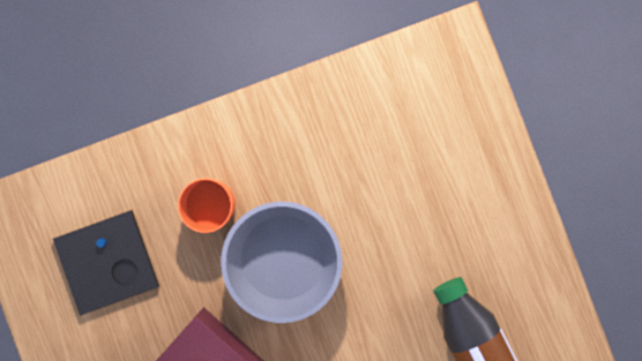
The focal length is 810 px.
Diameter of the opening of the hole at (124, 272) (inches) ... 1.0in
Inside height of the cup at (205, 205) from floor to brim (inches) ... 1.6in
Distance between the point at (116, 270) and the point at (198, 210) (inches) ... 3.9in
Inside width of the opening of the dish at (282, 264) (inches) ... 4.0in
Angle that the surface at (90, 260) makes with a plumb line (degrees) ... 90°
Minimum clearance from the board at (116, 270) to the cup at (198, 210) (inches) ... 2.0in
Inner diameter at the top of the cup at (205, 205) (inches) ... 1.9in
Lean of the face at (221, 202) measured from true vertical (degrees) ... 90°
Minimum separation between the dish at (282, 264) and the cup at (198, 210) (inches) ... 0.3in
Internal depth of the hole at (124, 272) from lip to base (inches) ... 0.2in
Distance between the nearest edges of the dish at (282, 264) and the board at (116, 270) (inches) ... 2.9in
